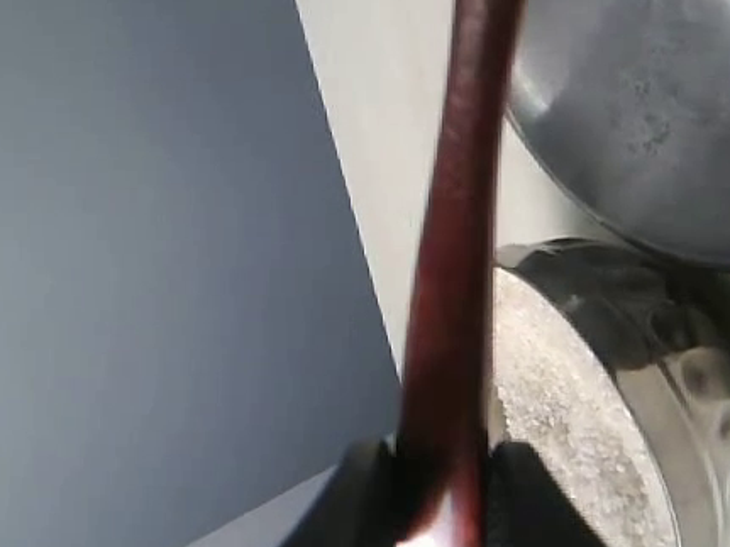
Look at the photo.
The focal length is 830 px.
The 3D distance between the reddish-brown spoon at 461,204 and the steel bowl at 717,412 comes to 16 centimeters.
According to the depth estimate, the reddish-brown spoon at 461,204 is 11 centimeters from the camera.
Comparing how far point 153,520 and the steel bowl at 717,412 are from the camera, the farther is point 153,520.
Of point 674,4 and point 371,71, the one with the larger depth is point 371,71.
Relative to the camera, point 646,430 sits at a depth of 23 centimeters.
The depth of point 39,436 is 93 centimeters.
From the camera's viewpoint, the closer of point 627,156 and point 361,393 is point 627,156.
